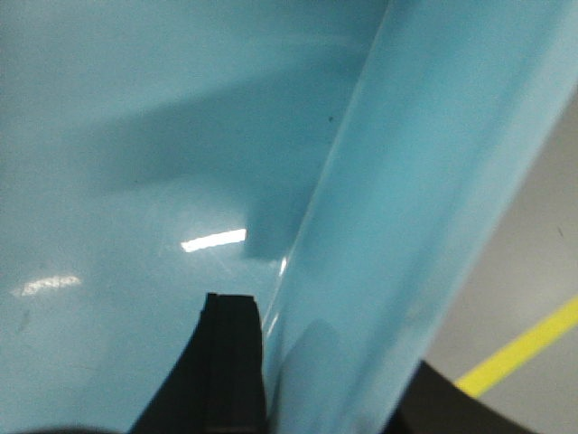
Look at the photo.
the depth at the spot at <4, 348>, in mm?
Around 159 millimetres.
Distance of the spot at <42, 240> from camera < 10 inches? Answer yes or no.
yes
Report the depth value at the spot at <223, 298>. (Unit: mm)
Its depth is about 116 millimetres.
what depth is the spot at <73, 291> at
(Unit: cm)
Maybe 15.7 centimetres.
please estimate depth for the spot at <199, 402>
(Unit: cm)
It's 7.7 centimetres away.
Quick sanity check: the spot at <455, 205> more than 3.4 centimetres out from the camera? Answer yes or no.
yes
